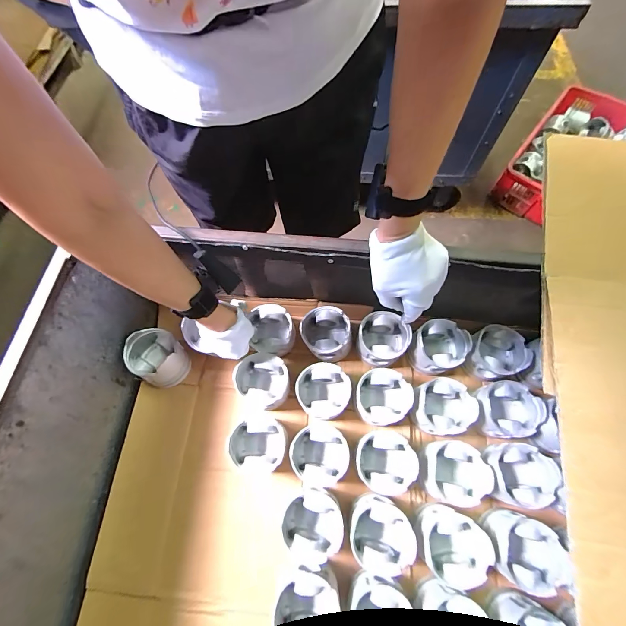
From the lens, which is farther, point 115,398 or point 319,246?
point 115,398

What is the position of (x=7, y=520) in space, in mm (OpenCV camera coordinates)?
(-380, 259, 393)

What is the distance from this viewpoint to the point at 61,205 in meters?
0.252

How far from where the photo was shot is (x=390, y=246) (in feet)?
1.323

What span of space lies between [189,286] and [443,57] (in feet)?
1.133

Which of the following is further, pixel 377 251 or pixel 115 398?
pixel 115 398

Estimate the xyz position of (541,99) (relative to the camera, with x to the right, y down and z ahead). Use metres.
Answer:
(1.083, -1.013, 1.495)

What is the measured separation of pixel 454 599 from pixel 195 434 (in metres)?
0.481

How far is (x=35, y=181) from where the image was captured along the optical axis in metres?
0.225

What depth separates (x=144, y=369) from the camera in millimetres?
574

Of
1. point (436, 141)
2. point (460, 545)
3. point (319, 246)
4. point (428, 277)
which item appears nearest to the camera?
point (436, 141)

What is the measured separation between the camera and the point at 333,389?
59.0 cm

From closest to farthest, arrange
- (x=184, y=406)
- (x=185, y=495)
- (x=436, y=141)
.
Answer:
(x=436, y=141), (x=185, y=495), (x=184, y=406)

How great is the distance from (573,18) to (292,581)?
1112 mm

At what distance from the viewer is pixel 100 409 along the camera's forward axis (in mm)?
529

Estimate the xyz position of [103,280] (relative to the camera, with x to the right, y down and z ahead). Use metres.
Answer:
(-0.340, -0.053, 0.512)

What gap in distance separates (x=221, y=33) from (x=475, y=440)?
70.8cm

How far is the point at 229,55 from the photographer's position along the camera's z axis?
28.7cm

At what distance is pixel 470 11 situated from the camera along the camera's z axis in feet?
0.743

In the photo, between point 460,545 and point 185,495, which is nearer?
point 460,545

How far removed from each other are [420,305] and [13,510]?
58.2 centimetres

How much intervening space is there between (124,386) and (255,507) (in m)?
0.327

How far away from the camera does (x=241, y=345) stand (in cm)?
51.7
